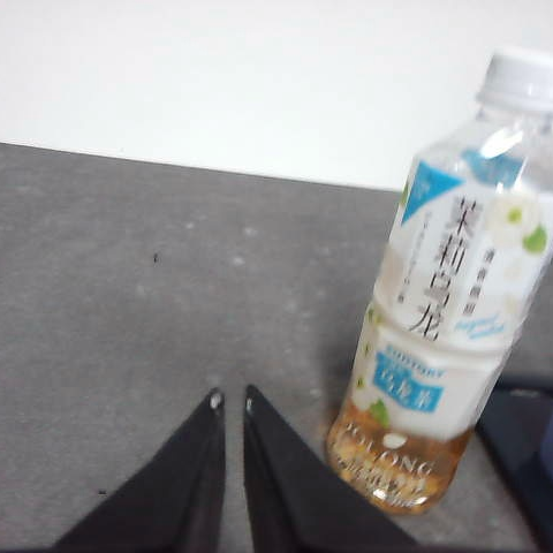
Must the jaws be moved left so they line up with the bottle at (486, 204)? nope
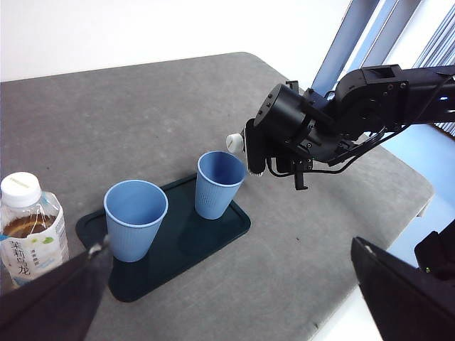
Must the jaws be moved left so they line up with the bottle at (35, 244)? yep
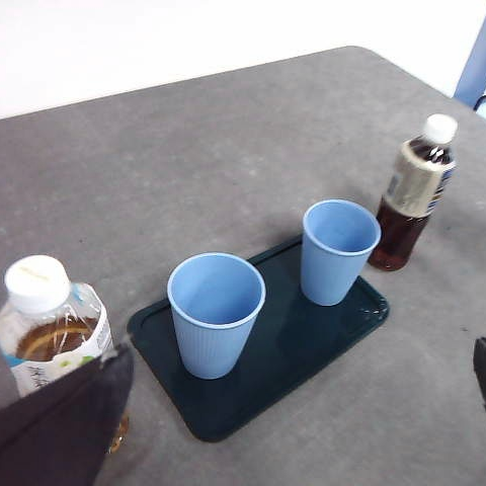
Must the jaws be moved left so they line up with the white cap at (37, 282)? yep
